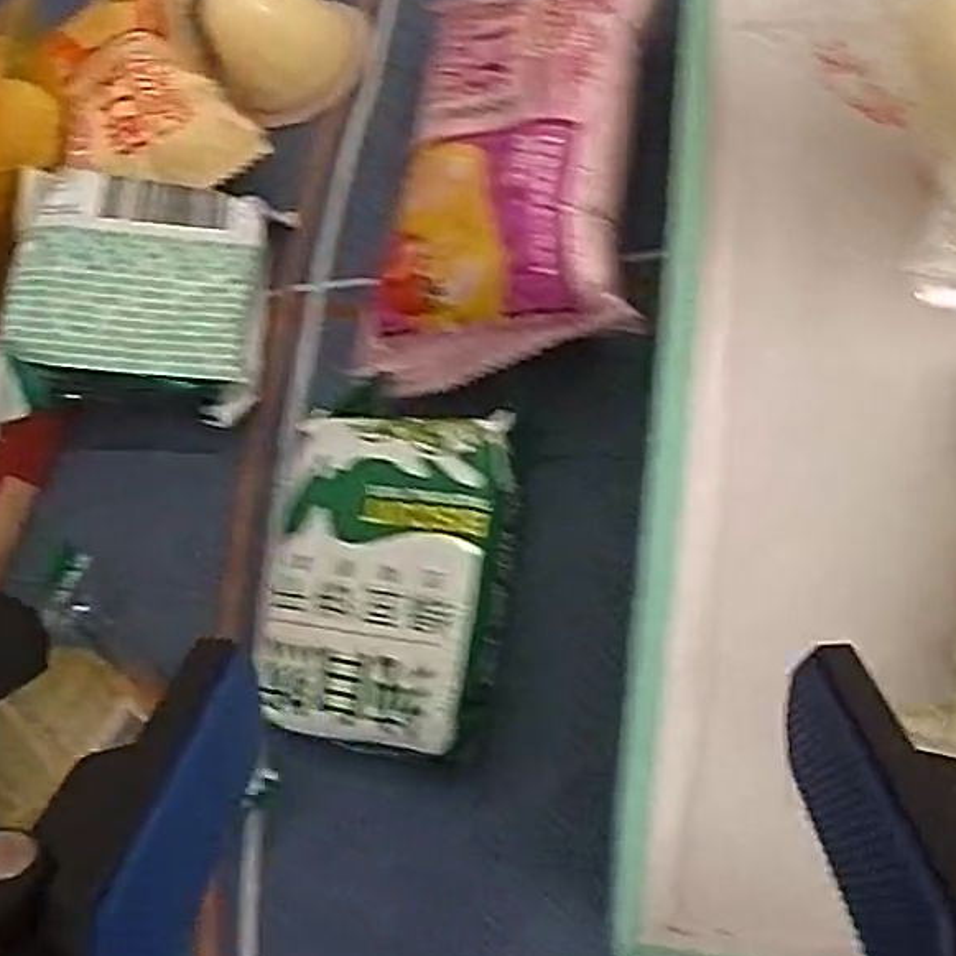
Question: The glossy green-and-white pack at [390, 588] — how wide is it in reality?
1. 22 mm
2. 46 mm
3. 5 mm
4. 11 mm
Answer: 2

Question: The mint-rimmed cardboard tray at [677, 382] — depth?
1. 101 mm
2. 58 mm
3. 176 mm
4. 308 mm
Answer: 3

